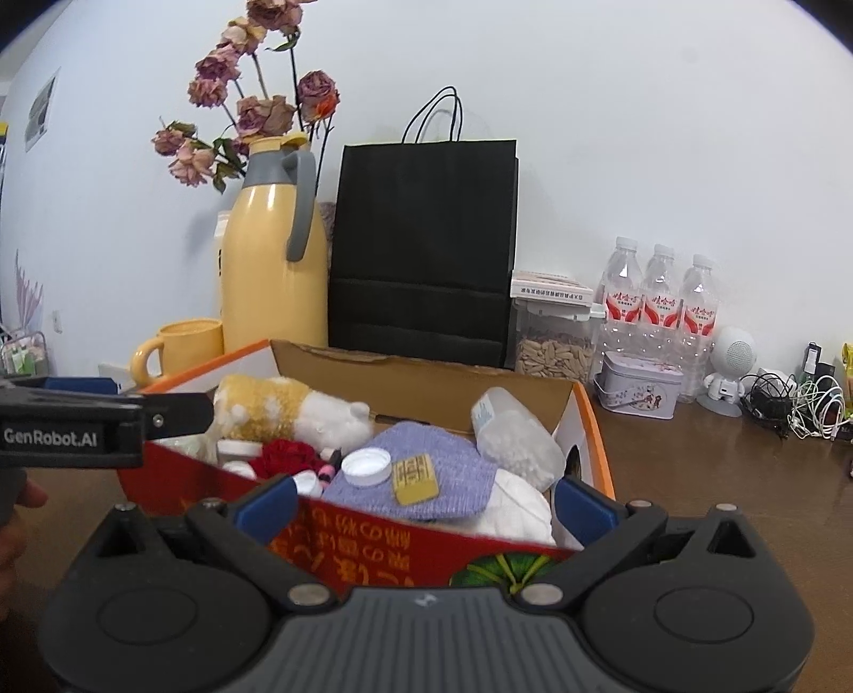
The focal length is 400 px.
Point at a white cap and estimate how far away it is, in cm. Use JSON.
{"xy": [367, 467], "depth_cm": 22.8}
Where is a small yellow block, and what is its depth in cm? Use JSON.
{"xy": [416, 477], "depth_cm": 19.6}
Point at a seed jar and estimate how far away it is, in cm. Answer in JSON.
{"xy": [555, 341], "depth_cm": 47.4}
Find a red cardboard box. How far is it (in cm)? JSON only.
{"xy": [373, 549], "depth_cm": 16.7}
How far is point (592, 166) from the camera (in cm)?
49.7
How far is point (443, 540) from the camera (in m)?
0.154
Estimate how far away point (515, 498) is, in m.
0.223
